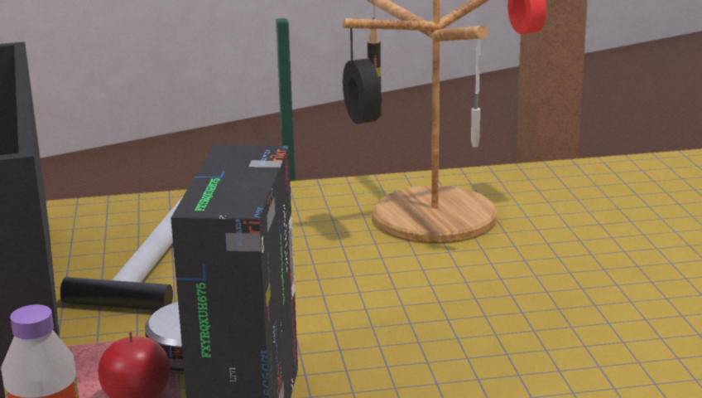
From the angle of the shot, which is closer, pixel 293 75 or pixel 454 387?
pixel 454 387

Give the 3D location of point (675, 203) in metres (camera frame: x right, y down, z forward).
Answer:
(0.387, 0.005, 1.391)

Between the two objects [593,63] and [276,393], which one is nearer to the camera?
[276,393]

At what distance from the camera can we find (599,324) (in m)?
1.121

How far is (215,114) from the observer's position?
13.571ft

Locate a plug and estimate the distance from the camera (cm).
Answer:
(475, 123), 121.5 cm

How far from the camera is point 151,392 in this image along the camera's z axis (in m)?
0.985

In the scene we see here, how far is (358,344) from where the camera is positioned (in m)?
1.095

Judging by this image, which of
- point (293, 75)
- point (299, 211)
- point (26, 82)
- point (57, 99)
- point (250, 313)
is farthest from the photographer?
point (293, 75)

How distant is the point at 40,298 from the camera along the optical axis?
0.994m

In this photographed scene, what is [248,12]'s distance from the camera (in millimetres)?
4071

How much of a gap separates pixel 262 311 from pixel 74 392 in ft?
0.533

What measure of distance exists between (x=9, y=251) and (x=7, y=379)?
0.139 metres

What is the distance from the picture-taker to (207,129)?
4097 mm

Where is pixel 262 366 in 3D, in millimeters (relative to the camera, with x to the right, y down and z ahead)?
(-67, 127, 879)

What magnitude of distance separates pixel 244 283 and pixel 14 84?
558mm

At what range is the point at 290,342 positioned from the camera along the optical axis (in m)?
1.005

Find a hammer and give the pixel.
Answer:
(127, 279)

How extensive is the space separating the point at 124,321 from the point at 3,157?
0.260 m
